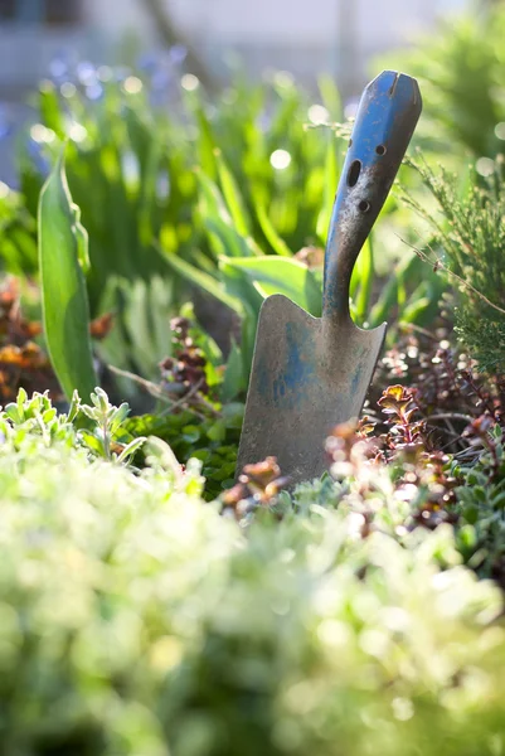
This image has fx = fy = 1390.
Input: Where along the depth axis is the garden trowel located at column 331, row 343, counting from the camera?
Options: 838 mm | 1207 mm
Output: 838 mm
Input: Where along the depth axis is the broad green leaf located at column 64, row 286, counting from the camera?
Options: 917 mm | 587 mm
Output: 917 mm
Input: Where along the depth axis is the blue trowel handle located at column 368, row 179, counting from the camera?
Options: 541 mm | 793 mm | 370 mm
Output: 793 mm
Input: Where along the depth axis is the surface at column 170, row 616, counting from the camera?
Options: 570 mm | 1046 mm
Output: 570 mm
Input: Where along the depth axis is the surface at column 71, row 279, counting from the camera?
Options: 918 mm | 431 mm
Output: 918 mm
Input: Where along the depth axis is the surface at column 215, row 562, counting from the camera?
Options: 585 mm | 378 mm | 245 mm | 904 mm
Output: 585 mm
